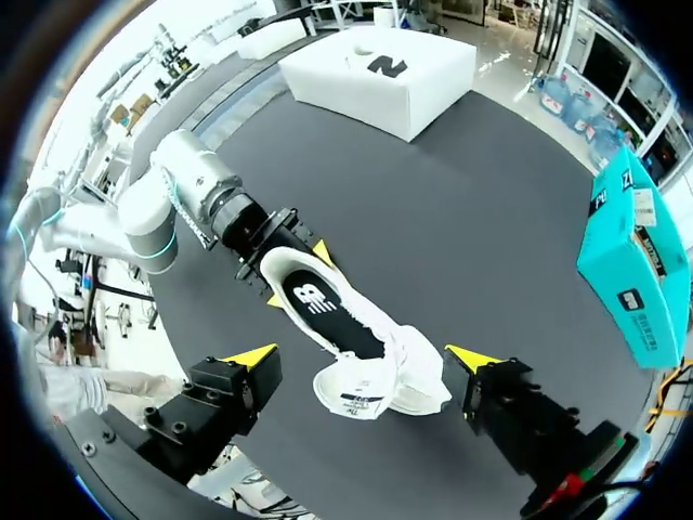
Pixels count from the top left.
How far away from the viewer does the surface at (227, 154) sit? 485 millimeters
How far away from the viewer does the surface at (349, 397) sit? 163 millimeters
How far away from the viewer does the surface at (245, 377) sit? 74 millimeters
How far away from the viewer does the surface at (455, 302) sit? 307 millimeters
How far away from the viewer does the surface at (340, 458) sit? 266 millimeters
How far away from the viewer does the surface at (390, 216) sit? 357 millimeters
